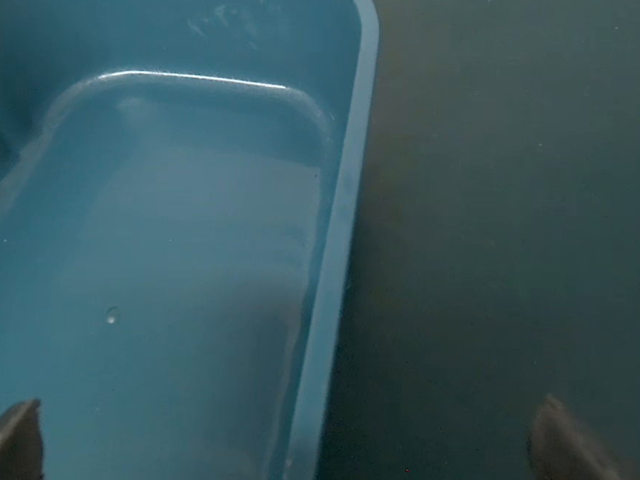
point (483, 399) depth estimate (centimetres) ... 17
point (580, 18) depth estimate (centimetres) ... 24
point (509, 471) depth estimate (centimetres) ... 16
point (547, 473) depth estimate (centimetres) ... 10
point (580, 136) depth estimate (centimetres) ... 21
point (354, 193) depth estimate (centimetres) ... 12
